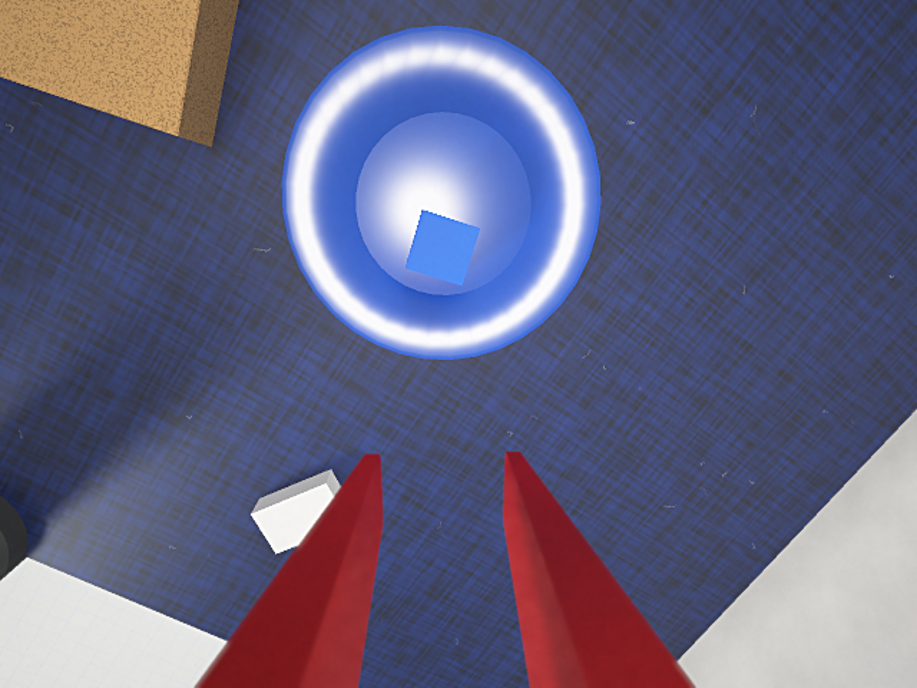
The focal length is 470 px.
point <911, 13> left/right from fingers (centimetres): right: 31
forward distance from the jaw tips along the gripper's pointing direction to the cube @ <442, 247> (centimetres): 20
the block @ <294, 509> offset from gripper (L/R) (centimetres): left: 11
the cube @ <442, 247> in-plane end effector correction (centimetres): left: 0 / up: 4
tool-frame move to the plate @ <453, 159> (centimetres): right: 1 / up: 9 / forward: 24
the block @ <294, 509> above/below tool axis (wrist cam) (centimetres): down: 16
end effector advance needed to reach the block @ <294, 509> (centimetres): 21
sideways offset of point <687, 611> from fingertips (centimetres): right: 22
